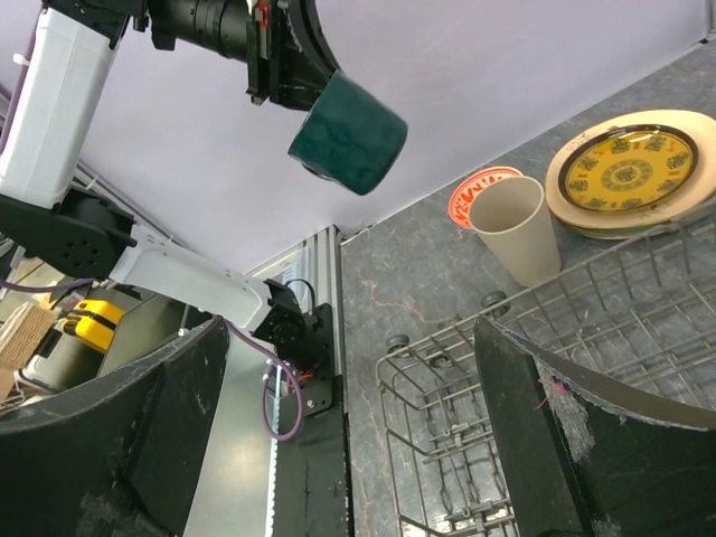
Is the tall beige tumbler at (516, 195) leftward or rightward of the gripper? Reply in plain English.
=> Right.
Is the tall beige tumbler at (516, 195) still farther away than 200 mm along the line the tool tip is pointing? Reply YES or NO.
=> YES
